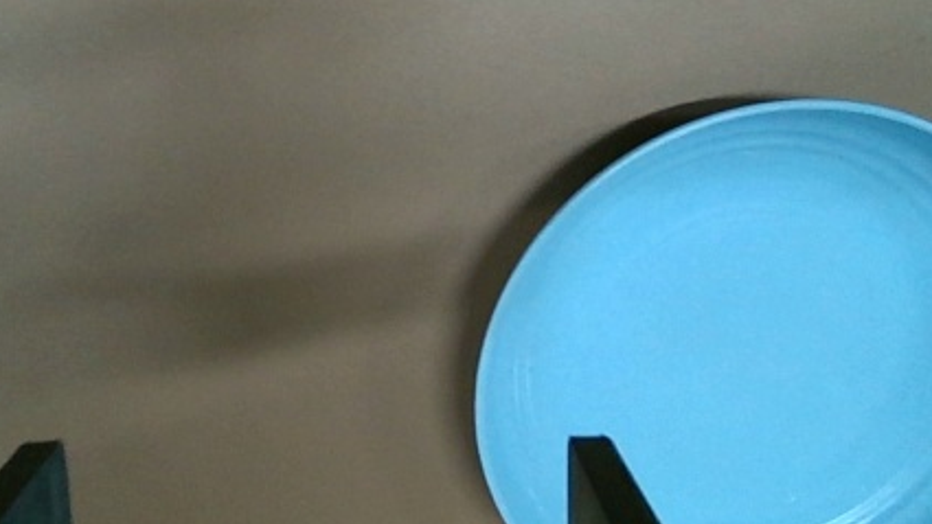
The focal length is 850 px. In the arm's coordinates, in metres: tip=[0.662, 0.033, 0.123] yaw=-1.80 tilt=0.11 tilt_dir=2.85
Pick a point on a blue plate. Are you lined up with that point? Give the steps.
Blue plate: pixel (777, 347)
Going straight down, the gripper lands at: (341, 236)
Offset right in the picture ≈ 0.150 m
Offset up in the picture ≈ -0.042 m
Picture right, in the arm's axes = (cos(yaw), sin(yaw)) = (cos(-1.80), sin(-1.80)) = (-0.227, -0.974)
Picture up, in the arm's axes = (-sin(yaw), cos(yaw)) = (0.974, -0.227)
Move = offset right · picture right + offset up · picture up = 0.150 · (-0.227, -0.974) + (-0.042) · (0.974, -0.227) = (-0.075, -0.137) m
Target = tip + move = (0.662, 0.033) + (-0.075, -0.137) = (0.587, -0.104) m
Length of the move = √((-0.075)² + (-0.137)²) = 0.156 m
Lined up (within 0.02 m)? 0.156 ≥ 0.02, so no
